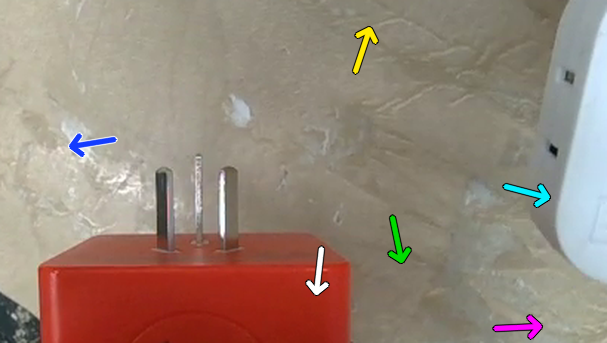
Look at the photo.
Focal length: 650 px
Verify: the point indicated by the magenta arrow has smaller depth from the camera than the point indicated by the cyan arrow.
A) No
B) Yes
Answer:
A
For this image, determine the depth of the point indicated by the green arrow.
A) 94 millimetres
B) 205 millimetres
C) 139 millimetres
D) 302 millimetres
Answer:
B
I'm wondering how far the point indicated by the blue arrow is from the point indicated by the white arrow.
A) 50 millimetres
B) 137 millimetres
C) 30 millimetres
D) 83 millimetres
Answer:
B
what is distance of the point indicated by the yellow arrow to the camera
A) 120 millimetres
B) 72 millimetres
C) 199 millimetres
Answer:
C
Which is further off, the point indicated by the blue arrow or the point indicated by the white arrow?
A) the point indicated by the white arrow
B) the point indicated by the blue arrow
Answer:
B
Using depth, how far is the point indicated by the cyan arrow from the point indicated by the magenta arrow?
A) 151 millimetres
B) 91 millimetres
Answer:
B
